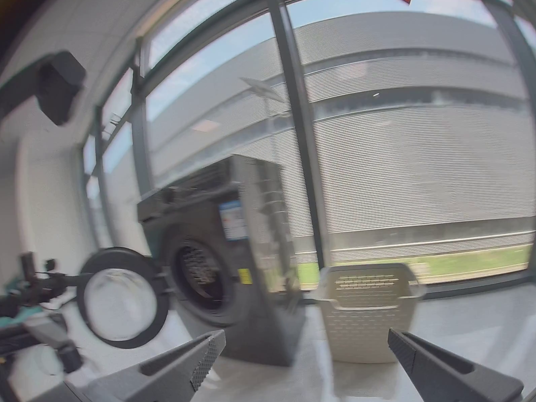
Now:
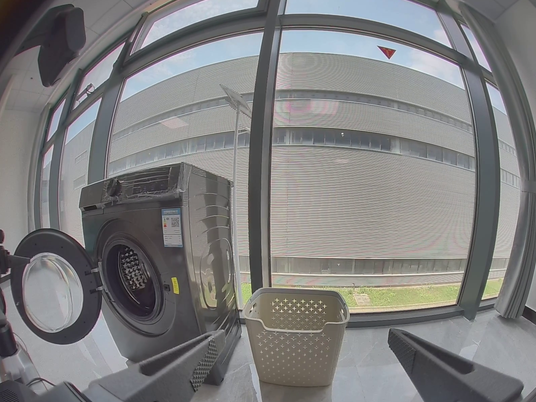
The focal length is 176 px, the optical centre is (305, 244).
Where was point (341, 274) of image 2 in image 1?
[397, 243]
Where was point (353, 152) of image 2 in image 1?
[392, 112]
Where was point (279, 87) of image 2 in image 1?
[303, 62]
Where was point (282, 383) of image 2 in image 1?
[354, 361]
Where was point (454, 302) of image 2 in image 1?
[521, 266]
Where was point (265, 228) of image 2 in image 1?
[319, 207]
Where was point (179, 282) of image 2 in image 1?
[250, 271]
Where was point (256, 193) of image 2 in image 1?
[307, 172]
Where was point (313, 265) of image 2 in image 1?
[372, 238]
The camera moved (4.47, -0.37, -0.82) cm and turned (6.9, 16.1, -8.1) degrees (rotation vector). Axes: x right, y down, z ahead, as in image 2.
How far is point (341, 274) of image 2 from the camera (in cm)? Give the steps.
Match in image 1: (397, 243)
Lens distortion: too large to triangulate
Estimated depth ~ 103.0 cm
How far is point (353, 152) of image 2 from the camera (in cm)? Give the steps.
Match in image 1: (392, 112)
Lens distortion: too large to triangulate
Estimated depth ~ 88.9 cm
